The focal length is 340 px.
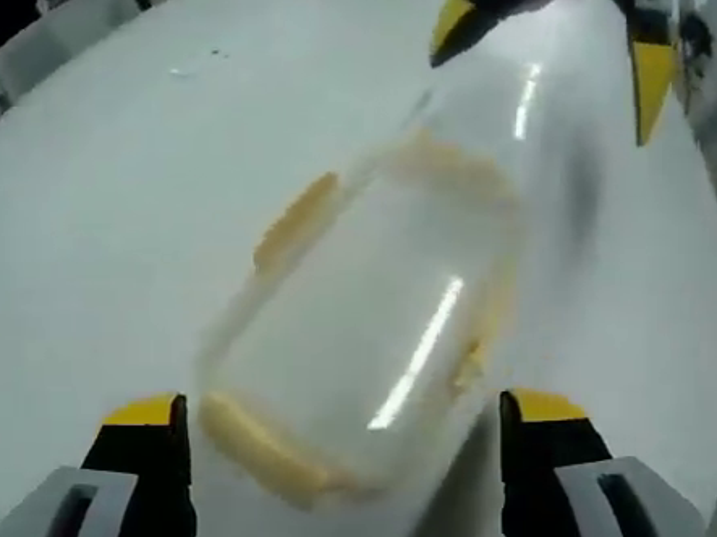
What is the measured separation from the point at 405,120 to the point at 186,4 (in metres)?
0.738

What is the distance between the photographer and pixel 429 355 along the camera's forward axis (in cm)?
14.9

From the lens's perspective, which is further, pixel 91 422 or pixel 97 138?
pixel 97 138

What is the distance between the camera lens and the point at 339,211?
192 mm

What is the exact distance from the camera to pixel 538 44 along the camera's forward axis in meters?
0.327

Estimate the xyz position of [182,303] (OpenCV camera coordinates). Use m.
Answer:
(-0.093, 0.020, 0.165)

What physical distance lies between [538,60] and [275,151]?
0.315m

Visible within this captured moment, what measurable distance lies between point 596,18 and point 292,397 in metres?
0.860

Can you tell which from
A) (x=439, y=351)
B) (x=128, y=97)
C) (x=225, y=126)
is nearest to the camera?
(x=439, y=351)

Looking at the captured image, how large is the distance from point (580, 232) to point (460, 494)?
0.160m

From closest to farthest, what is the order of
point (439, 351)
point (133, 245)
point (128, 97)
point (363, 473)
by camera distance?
1. point (363, 473)
2. point (439, 351)
3. point (133, 245)
4. point (128, 97)

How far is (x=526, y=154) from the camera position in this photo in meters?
0.214

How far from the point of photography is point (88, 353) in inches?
5.86

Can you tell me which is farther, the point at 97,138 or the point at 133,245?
the point at 97,138

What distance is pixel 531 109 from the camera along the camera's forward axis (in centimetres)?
24.5

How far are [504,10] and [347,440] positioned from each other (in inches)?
9.55

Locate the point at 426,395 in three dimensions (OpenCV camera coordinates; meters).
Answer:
(0.029, 0.055, 0.140)

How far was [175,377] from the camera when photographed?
14.5 centimetres

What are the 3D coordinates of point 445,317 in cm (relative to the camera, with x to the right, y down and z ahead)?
(4.1, 2.4, 15.7)

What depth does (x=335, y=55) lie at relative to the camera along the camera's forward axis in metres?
0.298

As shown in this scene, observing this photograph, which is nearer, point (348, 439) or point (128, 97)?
point (348, 439)

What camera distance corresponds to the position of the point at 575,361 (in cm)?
14.1

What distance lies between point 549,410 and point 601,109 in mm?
315
